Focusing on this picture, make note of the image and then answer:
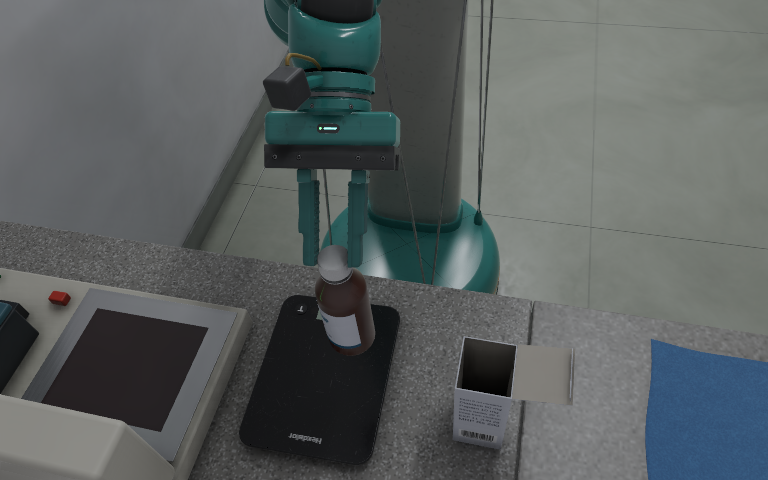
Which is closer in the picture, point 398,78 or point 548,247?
point 398,78

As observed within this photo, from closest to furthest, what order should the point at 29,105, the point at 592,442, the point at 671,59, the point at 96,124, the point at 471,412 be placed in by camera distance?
the point at 471,412 < the point at 592,442 < the point at 29,105 < the point at 96,124 < the point at 671,59

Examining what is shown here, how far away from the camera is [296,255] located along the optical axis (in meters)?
2.029

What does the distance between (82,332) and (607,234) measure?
1641 millimetres

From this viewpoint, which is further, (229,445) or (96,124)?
(96,124)

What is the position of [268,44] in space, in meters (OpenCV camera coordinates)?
(-0.464, -0.785, 2.420)

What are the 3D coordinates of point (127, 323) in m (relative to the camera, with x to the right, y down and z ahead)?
(-0.350, 0.114, 0.822)

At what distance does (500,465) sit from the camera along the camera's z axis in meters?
0.711

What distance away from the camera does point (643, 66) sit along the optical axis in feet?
8.216

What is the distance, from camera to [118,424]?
0.578 metres

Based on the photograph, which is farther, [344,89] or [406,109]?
[406,109]

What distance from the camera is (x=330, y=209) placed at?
84.47 inches

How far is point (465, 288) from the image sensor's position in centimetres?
166.4

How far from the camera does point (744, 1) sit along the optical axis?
107.63 inches

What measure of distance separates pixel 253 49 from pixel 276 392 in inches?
71.56

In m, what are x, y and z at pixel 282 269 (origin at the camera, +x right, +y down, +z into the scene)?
(-0.154, 0.045, 0.913)

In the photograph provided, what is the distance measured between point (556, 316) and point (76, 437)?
593mm

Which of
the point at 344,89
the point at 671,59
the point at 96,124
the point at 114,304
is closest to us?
the point at 344,89

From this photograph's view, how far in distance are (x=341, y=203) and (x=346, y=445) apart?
4.889 feet

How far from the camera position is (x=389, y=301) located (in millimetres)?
863

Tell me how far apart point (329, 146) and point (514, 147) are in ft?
6.121

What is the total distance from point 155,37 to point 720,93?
207.5 centimetres

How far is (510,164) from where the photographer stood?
221.5cm
